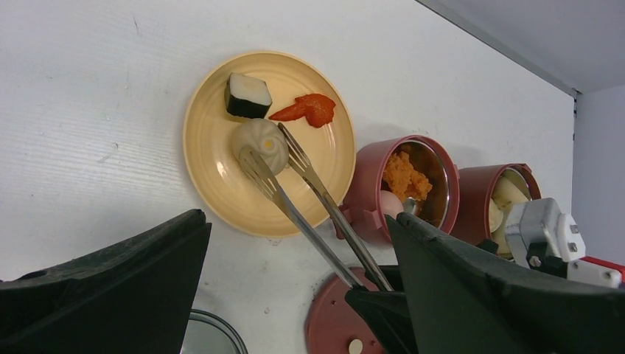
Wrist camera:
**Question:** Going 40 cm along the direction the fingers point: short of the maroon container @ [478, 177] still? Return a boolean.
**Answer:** false

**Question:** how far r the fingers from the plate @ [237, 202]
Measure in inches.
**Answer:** approx 7.9 in

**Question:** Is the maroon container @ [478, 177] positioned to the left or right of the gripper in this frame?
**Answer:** Looks like right.

